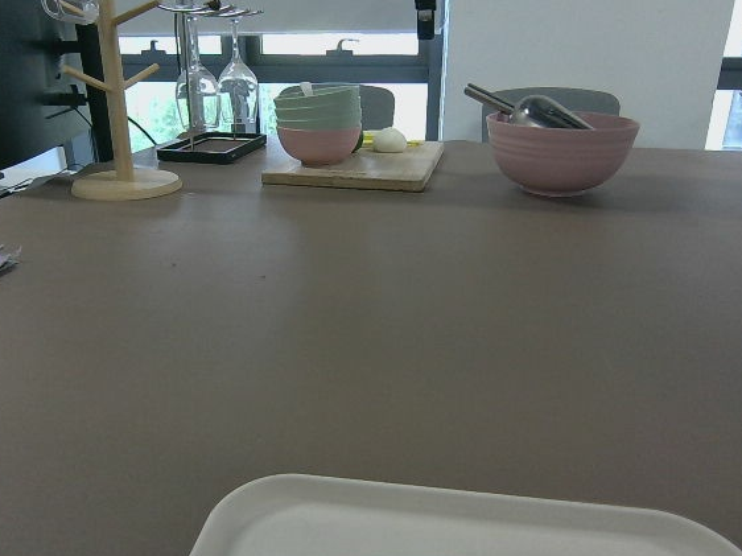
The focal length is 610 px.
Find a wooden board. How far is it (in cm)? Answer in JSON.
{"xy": [367, 169], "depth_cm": 90.6}
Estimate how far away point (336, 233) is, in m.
0.67
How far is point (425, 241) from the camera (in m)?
0.65
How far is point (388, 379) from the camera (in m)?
0.39
